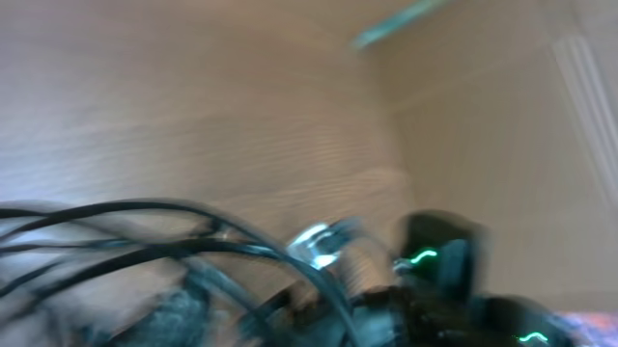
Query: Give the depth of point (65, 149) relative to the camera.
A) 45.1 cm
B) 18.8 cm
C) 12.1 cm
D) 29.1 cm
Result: D
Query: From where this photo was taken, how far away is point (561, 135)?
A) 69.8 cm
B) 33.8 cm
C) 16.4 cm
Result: A
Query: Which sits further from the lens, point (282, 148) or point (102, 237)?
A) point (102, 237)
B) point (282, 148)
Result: B
